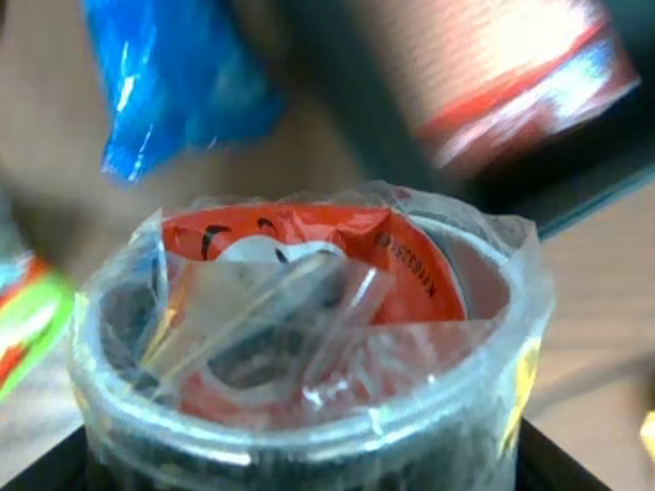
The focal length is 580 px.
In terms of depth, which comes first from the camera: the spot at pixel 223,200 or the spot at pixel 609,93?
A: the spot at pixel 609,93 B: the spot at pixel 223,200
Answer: A
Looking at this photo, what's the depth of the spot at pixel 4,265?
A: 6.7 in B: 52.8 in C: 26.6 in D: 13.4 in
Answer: A
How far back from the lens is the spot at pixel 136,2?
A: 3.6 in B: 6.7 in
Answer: B
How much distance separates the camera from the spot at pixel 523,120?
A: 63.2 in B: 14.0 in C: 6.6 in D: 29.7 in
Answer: C
